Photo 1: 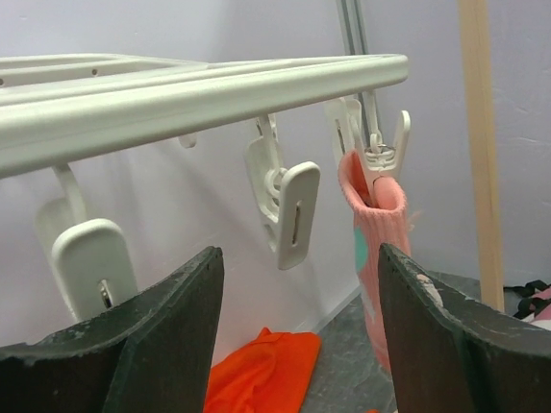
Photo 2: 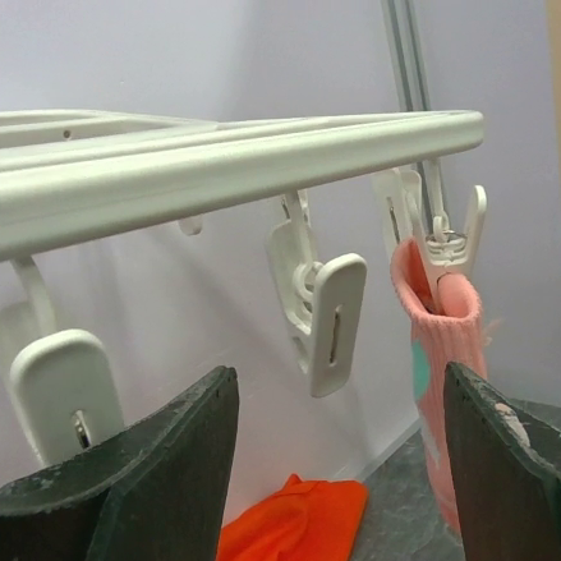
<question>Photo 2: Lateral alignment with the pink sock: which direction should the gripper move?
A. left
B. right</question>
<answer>B</answer>
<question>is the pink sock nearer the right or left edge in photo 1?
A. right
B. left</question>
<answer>A</answer>
